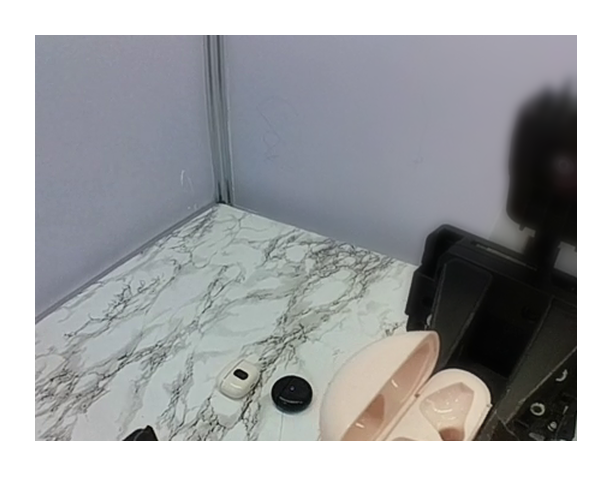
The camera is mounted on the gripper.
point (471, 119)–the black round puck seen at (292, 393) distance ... 49.2 cm
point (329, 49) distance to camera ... 67.6 cm
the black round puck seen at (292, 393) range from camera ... 46.6 cm
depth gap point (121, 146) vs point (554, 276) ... 54.0 cm
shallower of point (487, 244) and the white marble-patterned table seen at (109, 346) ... point (487, 244)
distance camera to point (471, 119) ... 60.0 cm
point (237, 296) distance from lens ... 64.4 cm
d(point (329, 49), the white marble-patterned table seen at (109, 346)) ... 61.3 cm
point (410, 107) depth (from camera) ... 64.9 cm
